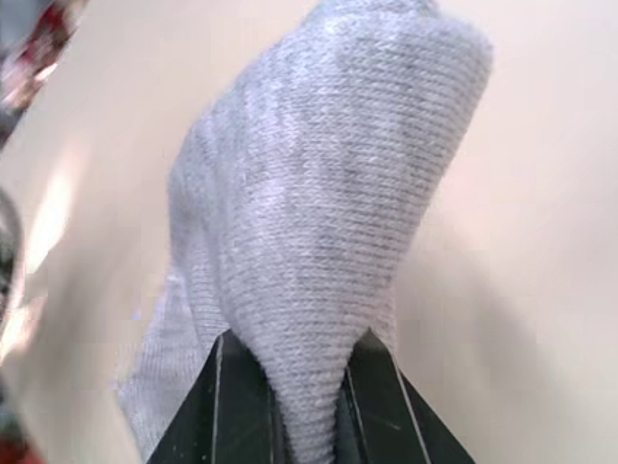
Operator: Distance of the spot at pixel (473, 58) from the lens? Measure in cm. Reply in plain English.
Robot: Looking through the camera, the spot at pixel (473, 58) is about 7.7 centimetres away.
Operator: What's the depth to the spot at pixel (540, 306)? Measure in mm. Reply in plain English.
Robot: The estimated depth of the spot at pixel (540, 306) from the camera is 175 millimetres.
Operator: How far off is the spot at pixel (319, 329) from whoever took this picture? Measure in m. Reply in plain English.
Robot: The spot at pixel (319, 329) is at a depth of 0.069 metres.
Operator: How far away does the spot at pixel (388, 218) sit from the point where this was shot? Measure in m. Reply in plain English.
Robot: The distance from the camera to the spot at pixel (388, 218) is 0.075 metres.
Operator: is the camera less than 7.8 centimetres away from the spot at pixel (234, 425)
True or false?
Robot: True
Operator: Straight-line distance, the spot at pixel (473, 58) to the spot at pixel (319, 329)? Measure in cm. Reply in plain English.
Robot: The spot at pixel (473, 58) and the spot at pixel (319, 329) sit about 4.0 centimetres from each other.
